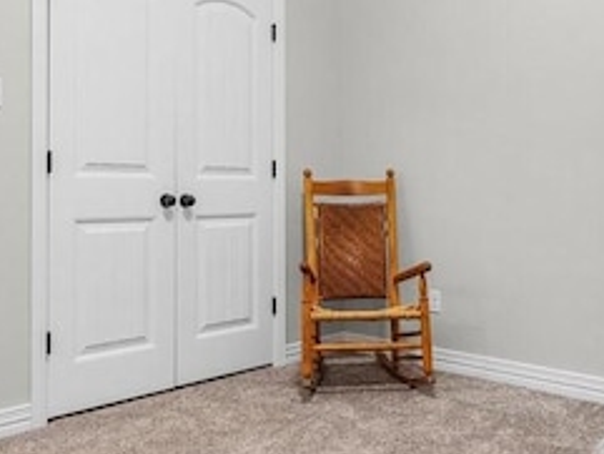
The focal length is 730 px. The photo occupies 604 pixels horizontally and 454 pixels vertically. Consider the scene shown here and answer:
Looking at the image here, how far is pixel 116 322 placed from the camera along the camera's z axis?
3152 millimetres

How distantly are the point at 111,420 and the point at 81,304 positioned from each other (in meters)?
0.47

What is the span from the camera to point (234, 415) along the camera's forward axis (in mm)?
2973

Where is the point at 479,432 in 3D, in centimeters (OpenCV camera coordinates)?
(66, 75, 268)

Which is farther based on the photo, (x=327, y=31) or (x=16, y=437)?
(x=327, y=31)

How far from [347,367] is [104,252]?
4.40 feet

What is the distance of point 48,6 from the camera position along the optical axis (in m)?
2.89

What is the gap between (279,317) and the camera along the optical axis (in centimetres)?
382

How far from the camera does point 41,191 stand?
2.89 m

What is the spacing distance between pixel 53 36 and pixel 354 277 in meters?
1.76

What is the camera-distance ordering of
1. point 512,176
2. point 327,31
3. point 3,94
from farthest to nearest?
point 327,31 > point 512,176 > point 3,94

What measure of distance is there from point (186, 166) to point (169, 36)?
0.59 metres

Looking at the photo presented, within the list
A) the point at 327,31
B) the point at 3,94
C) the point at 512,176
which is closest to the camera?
the point at 3,94

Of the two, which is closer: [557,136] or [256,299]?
[557,136]

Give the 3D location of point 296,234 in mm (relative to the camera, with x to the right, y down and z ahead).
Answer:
(-16, 34, 3892)

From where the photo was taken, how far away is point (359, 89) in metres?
3.95

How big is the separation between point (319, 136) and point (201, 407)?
5.26 feet

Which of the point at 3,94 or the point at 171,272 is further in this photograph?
the point at 171,272

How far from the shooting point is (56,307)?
2.96m

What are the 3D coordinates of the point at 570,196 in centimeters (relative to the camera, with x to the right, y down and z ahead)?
(118, -13, 311)

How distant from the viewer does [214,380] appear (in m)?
3.52

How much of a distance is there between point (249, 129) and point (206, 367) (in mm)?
1173

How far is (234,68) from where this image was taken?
3.57 m
